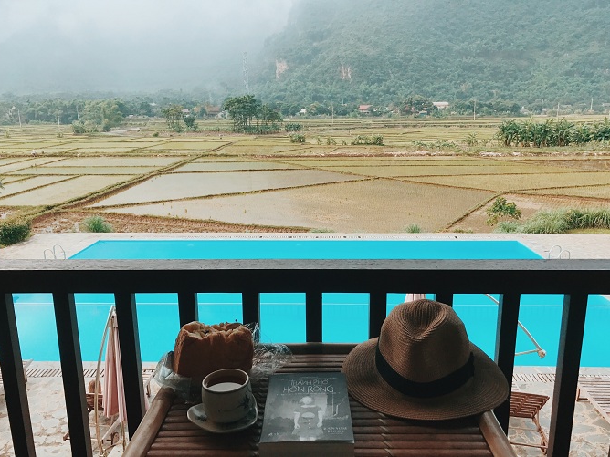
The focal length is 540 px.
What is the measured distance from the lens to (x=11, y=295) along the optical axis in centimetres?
84

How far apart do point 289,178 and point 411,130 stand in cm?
331

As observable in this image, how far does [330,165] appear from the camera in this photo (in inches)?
506

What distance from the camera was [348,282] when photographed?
785mm

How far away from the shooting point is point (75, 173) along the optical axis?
12.5m

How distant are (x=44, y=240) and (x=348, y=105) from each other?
776 cm

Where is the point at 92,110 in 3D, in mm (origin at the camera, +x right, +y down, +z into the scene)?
(-5282, -2931, 13468)

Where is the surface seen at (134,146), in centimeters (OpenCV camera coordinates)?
(-419, -202, 1331)

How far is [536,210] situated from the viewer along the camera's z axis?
1113 cm

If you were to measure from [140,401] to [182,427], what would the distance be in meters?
0.25

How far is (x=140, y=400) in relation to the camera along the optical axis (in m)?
0.87

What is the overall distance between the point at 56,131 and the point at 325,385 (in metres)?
14.5

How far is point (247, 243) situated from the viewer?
400 inches

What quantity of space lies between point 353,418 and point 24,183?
1310cm

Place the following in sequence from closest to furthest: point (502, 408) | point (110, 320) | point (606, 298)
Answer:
point (502, 408) < point (110, 320) < point (606, 298)

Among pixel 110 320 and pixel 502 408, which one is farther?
pixel 110 320

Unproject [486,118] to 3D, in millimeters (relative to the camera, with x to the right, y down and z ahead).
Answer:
(4376, -2668, 13143)

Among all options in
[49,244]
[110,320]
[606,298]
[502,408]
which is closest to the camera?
[502,408]

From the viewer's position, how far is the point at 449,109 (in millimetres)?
13214

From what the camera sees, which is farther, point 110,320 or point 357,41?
point 357,41

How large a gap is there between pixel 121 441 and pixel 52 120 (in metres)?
12.4

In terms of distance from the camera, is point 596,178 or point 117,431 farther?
point 596,178

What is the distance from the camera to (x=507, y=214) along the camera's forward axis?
36.2 feet
